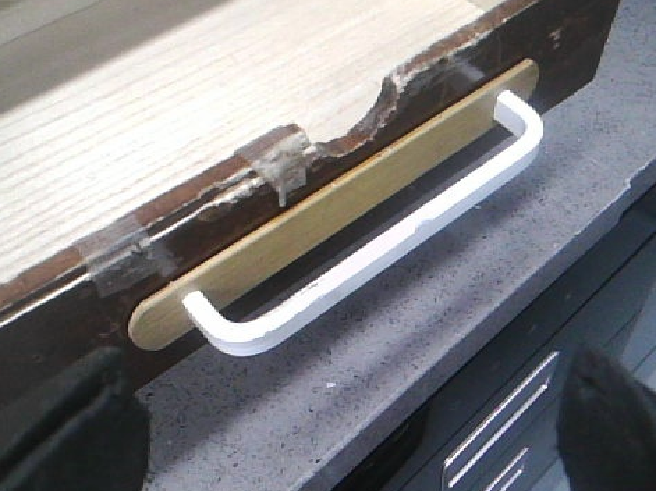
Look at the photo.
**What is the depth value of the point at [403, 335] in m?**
about 0.393 m

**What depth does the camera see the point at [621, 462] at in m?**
about 0.089 m

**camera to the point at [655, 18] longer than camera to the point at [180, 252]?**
yep

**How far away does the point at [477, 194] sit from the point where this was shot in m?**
about 0.268 m

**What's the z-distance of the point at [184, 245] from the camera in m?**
about 0.227 m

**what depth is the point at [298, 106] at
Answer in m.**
about 0.340 m

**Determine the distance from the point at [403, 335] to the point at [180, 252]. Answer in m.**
about 0.196 m

